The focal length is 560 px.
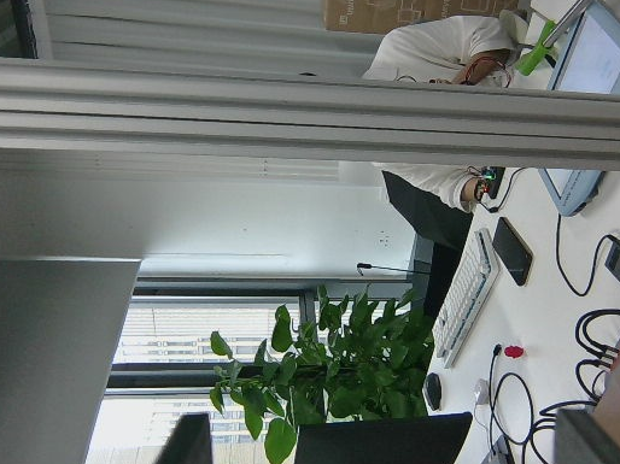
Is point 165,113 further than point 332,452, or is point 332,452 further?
point 332,452

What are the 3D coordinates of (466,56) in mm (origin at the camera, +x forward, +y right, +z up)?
(1411, 403, 455)

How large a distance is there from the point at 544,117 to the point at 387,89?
0.133 m

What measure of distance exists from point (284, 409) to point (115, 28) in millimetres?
2319

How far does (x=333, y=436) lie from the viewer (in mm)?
980

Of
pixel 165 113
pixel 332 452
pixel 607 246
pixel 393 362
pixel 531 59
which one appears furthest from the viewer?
pixel 393 362

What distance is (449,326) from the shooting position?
4.701ft

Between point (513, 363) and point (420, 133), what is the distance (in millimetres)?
833

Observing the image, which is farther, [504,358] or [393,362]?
[393,362]

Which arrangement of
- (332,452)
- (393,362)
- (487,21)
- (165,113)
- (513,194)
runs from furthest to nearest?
1. (393,362)
2. (487,21)
3. (513,194)
4. (332,452)
5. (165,113)

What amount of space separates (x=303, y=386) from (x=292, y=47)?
1.916 m

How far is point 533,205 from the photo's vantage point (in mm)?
1050

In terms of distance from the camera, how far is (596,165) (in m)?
0.469

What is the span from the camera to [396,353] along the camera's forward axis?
9.549 feet

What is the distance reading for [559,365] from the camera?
3.117 feet

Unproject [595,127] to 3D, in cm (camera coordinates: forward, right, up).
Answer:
(44.9, 23.7, 8.7)

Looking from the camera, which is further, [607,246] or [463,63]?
[463,63]

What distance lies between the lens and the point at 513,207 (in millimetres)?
1135

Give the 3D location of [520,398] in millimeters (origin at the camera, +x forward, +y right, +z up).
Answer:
(1090, 416, -330)

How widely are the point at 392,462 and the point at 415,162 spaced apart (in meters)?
0.781

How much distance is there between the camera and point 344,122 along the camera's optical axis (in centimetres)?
43.2

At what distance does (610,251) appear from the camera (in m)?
0.772

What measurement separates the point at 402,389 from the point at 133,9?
2532mm
